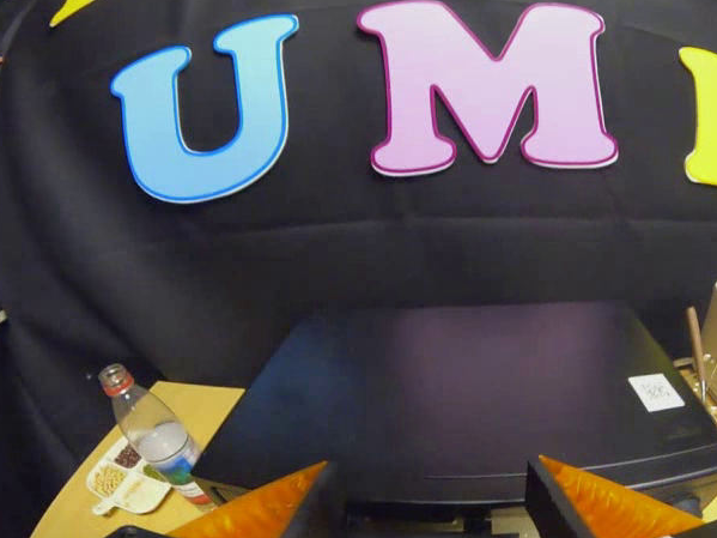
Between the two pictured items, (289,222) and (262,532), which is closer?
(262,532)

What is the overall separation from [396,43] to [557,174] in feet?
1.008

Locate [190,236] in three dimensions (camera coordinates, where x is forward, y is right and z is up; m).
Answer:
(0.583, -0.275, 0.063)

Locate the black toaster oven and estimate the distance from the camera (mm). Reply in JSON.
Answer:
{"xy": [459, 387], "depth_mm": 249}

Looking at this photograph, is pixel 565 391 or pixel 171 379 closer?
pixel 565 391

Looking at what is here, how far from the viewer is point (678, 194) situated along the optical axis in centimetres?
44.1

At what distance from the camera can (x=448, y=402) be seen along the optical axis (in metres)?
0.236

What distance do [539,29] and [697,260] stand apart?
1.674ft

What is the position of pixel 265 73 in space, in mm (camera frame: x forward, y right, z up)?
(473, -148, 318)

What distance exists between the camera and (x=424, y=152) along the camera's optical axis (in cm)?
49.0

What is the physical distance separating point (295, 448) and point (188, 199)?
0.486 meters

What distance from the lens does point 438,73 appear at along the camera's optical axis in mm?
445

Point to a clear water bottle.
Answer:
[155,437]

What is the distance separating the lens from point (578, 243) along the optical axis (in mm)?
503

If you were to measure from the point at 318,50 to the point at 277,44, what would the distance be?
0.066m

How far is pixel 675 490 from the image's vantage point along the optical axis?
0.118 m

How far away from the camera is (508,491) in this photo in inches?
6.06

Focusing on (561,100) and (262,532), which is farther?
(561,100)

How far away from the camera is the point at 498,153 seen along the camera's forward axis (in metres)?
0.473
